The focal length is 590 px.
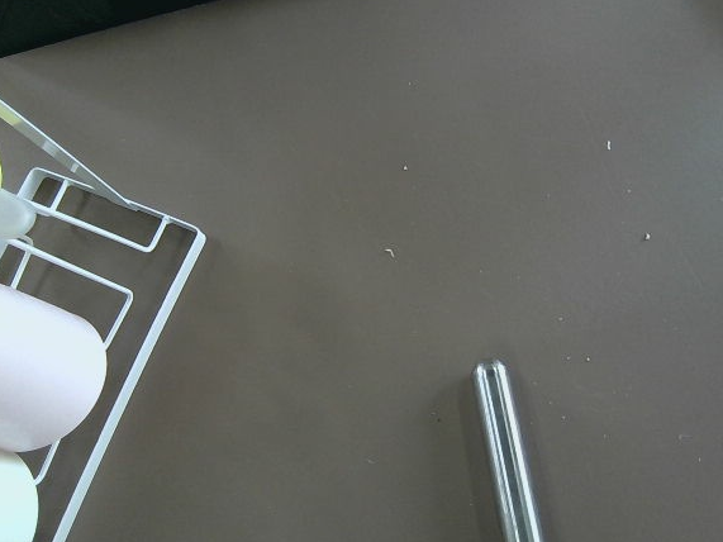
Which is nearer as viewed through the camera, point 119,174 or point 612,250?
point 612,250

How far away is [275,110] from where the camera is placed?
43.8 cm

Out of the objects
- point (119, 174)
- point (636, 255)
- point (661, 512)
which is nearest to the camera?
point (661, 512)

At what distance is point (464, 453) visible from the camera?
0.37 metres

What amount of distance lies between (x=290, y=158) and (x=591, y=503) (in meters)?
0.30

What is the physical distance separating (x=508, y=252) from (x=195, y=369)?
0.23 meters

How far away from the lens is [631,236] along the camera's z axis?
40.1 cm

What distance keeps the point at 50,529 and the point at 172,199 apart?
227 millimetres

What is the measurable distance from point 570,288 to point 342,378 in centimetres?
16.5

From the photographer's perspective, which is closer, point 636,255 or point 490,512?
point 490,512

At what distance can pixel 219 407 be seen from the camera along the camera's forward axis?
1.265 feet

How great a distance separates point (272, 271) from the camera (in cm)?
40.7

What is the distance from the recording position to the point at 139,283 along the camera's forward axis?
0.41 m

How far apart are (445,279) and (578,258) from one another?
0.09 meters

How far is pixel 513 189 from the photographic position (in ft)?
1.36

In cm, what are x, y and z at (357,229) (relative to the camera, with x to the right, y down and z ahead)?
(-0.3, -2.9, 41.2)

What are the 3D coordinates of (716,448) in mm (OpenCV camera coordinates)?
(224, 113, 364)

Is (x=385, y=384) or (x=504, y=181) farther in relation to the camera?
(x=504, y=181)

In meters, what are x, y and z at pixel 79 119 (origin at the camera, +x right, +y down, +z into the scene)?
(-0.209, -0.112, 0.443)

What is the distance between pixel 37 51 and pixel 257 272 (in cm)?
25.2

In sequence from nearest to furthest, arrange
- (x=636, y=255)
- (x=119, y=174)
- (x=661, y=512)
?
(x=661, y=512) < (x=636, y=255) < (x=119, y=174)

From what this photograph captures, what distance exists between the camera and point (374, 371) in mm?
386

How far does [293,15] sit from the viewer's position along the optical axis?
18.03 inches
